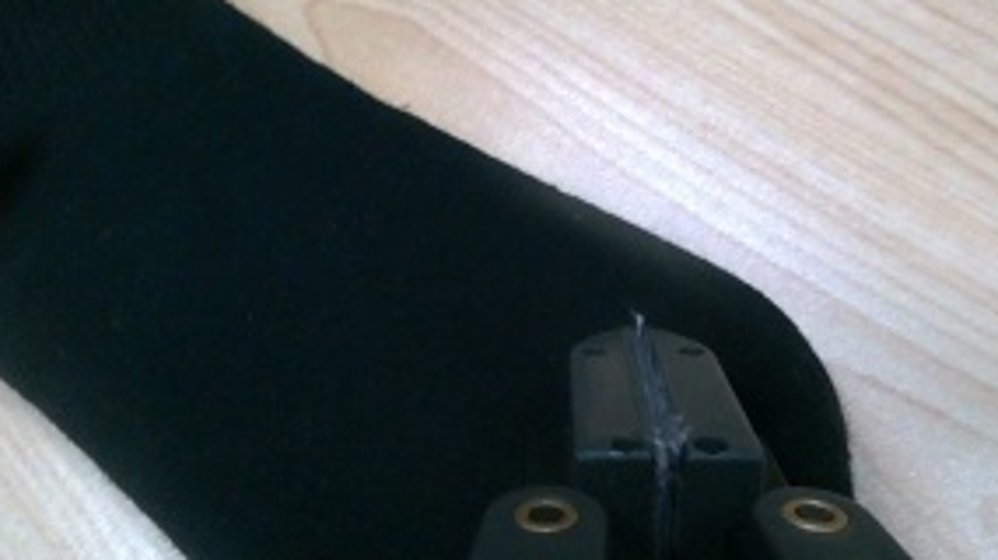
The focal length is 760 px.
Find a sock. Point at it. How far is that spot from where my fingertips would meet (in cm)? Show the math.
Where the fingertips would meet: pixel (619, 407), depth ≈ 11.2 cm
Sock: pixel (278, 292), depth ≈ 11.4 cm
Forward = object depth − fingertip depth = 11.4 − 11.2 = 0.2 cm
Right of the fingertips ≈ -5.1 cm
Down from the fingertips ≈ -1.7 cm
Distance = √(forward² + right² + down²) = √(0.2² + (-5.1)² + (-1.7)²) = 5.4 cm
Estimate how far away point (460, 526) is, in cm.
9.2
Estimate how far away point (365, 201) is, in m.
0.122
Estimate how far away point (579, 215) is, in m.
0.122
